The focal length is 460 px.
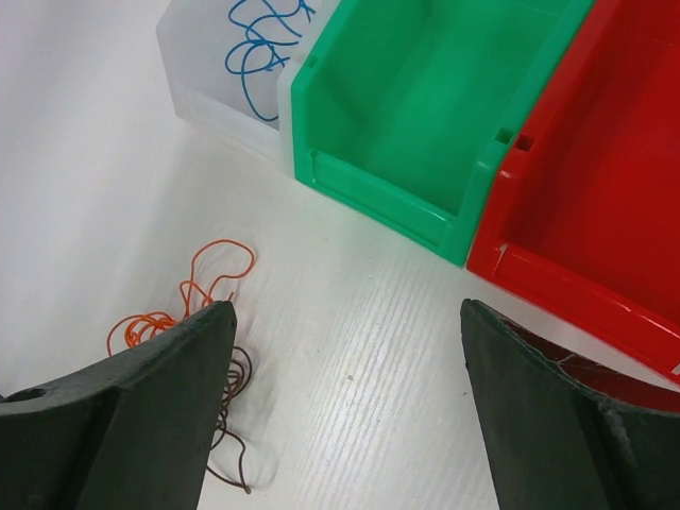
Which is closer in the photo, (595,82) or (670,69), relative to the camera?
(595,82)

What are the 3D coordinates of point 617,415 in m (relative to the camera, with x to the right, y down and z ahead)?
(0.038, 0.022, 0.061)

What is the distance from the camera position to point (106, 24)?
445mm

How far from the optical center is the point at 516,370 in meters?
0.098

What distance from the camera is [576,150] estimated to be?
25.9 cm

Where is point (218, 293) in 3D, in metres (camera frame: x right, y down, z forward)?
(-0.088, 0.028, 0.335)

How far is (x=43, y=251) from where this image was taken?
16.36 inches

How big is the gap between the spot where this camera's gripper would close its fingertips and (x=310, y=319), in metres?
0.158

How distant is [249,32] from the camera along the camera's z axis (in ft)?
1.159

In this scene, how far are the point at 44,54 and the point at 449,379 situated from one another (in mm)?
504

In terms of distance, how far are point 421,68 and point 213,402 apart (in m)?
0.261

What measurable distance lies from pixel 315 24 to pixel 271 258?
5.97 inches

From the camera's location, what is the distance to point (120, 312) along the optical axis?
36.7 cm

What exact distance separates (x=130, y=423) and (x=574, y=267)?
23.7 centimetres

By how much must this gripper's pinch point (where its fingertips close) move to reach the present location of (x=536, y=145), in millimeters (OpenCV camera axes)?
(82, -64, 44)

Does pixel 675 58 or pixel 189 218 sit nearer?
pixel 675 58

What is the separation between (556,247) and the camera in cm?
25.4

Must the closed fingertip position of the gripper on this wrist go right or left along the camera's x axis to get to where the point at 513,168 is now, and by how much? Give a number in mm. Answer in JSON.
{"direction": "right", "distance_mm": 73}

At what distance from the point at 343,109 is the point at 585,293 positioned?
0.554ft

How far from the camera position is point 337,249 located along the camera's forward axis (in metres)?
0.307

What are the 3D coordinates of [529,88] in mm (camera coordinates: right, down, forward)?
(84, -74, 201)

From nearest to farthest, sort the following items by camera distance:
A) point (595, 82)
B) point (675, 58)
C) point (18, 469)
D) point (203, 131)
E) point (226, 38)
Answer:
point (18, 469) → point (595, 82) → point (675, 58) → point (226, 38) → point (203, 131)

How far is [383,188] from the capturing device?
25.5cm

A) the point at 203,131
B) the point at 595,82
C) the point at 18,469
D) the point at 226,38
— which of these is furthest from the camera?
the point at 203,131

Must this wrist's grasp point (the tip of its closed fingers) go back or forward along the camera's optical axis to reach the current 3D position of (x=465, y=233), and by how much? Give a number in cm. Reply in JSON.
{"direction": "forward", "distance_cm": 8.0}

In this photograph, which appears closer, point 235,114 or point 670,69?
point 670,69

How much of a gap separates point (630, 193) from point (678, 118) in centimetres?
4.8
